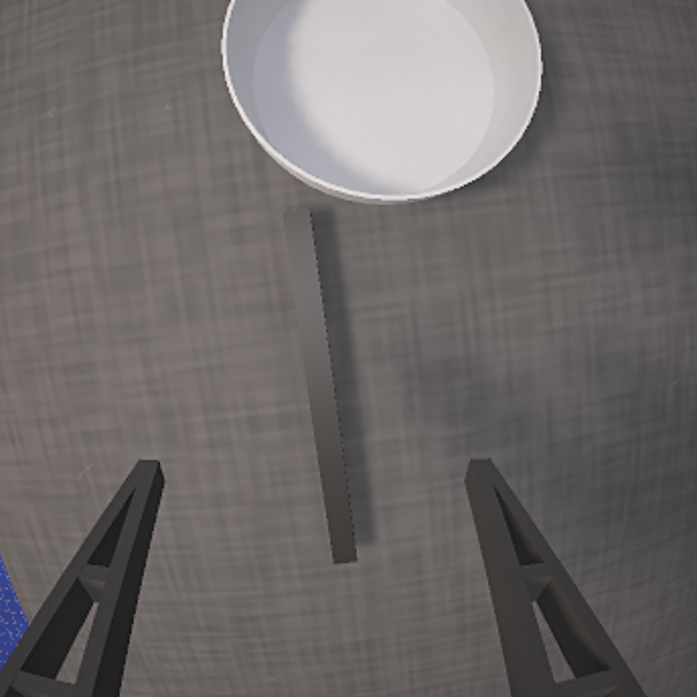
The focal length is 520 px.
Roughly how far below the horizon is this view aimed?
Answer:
About 80°
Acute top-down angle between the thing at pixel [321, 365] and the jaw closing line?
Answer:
About 82°
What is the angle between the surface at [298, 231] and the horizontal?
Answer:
About 0°
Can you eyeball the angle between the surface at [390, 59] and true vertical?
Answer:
About 90°
